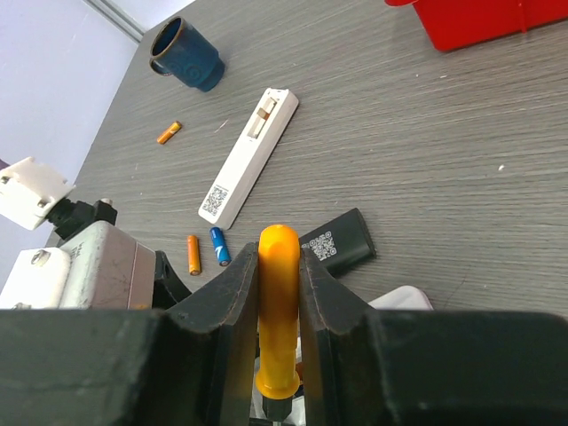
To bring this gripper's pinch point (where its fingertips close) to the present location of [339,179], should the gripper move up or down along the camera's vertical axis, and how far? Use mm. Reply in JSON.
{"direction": "up", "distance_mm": 44}

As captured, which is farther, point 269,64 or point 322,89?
point 269,64

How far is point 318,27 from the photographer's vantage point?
0.380m

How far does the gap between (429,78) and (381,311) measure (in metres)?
0.276

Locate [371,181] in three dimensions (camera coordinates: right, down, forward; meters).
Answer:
(0.065, -0.023, 0.261)

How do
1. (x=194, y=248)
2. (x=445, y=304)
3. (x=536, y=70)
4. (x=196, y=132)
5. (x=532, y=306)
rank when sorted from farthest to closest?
(x=196, y=132) > (x=194, y=248) > (x=536, y=70) > (x=445, y=304) > (x=532, y=306)

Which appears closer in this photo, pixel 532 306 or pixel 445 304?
pixel 532 306

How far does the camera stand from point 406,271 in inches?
8.62

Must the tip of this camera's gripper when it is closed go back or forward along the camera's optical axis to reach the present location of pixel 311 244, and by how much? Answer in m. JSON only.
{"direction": "forward", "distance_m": 0.104}

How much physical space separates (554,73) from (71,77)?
82.3 cm

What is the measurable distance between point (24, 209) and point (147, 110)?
1.725 feet

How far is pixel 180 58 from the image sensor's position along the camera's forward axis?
16.79 inches

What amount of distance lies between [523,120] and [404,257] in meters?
0.111

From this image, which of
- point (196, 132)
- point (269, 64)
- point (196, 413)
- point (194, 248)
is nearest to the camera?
point (196, 413)

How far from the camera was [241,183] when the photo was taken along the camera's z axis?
0.328m

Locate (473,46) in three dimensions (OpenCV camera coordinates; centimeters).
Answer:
(13.8, -12.2, 25.2)

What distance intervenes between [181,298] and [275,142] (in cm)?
19.4

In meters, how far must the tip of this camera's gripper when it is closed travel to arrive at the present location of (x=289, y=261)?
0.026

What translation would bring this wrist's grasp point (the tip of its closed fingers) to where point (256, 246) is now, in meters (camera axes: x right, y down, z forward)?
(-0.009, -0.004, -0.007)

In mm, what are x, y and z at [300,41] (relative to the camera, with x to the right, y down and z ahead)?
(17, -194, 391)

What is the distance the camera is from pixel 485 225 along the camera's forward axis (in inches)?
7.91

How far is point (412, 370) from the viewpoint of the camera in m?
0.030

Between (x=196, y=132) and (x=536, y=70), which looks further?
(x=196, y=132)

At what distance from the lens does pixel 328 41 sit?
1.179ft

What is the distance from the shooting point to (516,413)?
28 mm

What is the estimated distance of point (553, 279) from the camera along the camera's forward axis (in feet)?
0.566

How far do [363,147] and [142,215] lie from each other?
1.027 feet
